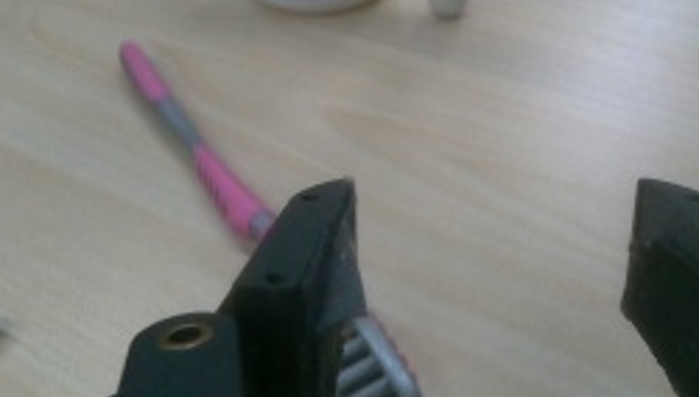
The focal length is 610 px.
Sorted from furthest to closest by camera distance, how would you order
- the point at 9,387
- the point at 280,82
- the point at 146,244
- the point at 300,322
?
the point at 280,82
the point at 146,244
the point at 9,387
the point at 300,322

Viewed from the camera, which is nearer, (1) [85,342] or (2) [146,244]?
(1) [85,342]

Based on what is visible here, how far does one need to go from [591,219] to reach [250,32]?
163mm

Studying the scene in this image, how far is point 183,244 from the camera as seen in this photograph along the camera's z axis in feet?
0.597

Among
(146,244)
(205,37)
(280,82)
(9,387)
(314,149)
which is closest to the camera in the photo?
(9,387)

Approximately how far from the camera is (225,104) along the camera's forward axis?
0.747 ft

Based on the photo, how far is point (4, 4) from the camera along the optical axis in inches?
11.54

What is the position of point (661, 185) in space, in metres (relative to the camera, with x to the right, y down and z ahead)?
(0.049, -0.002, 0.090)

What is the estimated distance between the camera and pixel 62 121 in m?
0.228

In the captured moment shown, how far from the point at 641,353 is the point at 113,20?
0.811 ft

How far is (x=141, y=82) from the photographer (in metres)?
0.231

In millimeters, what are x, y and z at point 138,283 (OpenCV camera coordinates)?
(-56, 23, 174)

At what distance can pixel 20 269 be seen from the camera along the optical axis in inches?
7.13

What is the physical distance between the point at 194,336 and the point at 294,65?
0.608 feet

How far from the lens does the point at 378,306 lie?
16.0 cm

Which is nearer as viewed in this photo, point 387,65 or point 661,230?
point 661,230

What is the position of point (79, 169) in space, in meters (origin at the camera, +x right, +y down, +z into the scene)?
(-0.085, -0.010, 0.209)

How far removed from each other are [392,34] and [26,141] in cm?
13.9

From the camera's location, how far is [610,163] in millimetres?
189

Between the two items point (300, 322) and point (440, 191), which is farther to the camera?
point (440, 191)

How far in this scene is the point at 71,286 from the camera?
0.175 m

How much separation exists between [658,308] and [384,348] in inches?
2.80

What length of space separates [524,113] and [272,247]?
15.3 cm
